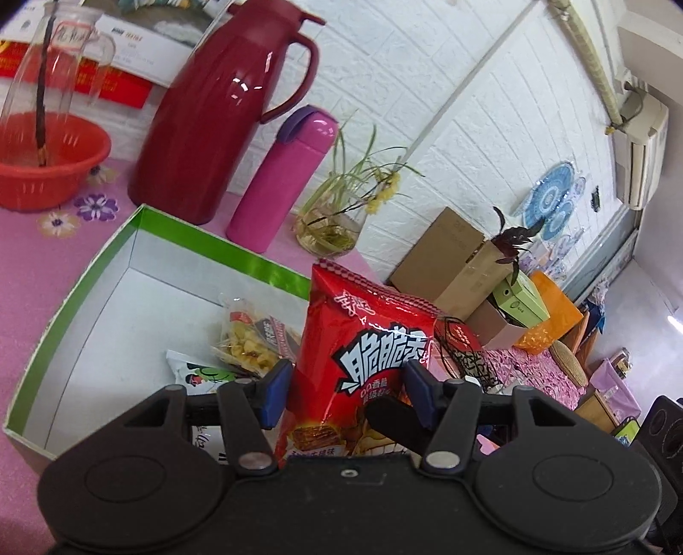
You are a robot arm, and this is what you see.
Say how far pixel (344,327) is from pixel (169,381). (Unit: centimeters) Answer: 15.9 centimeters.
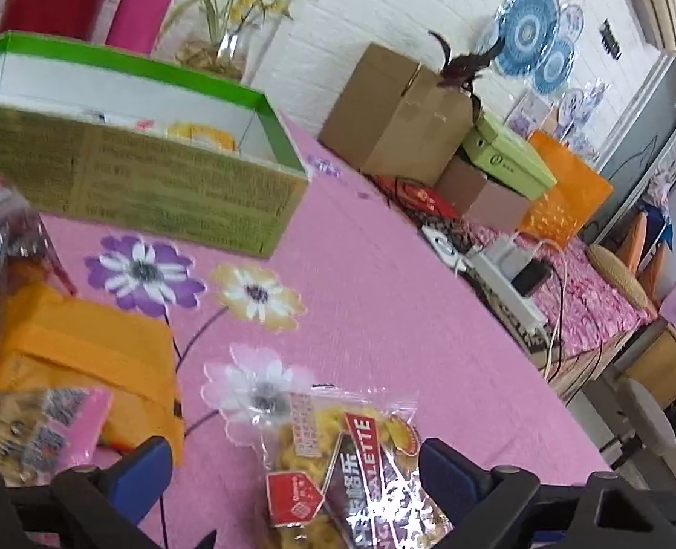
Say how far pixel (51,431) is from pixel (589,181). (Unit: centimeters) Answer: 141.0 centimeters.
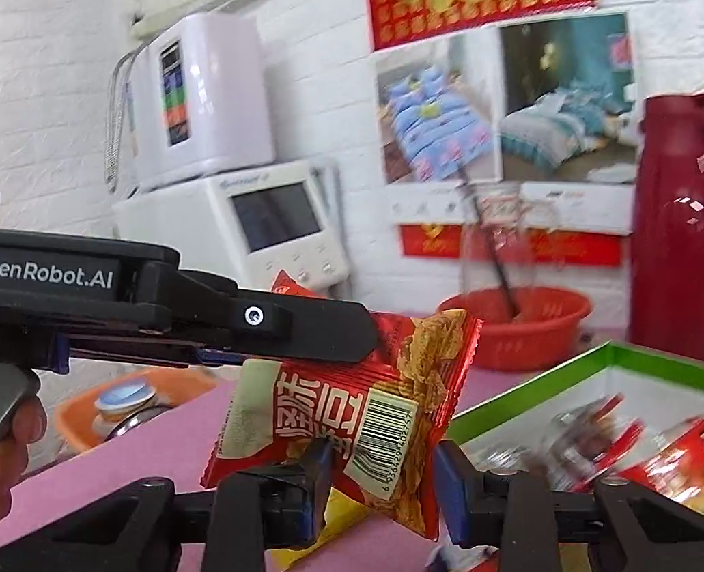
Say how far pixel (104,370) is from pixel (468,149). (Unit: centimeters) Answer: 90.5 centimeters.
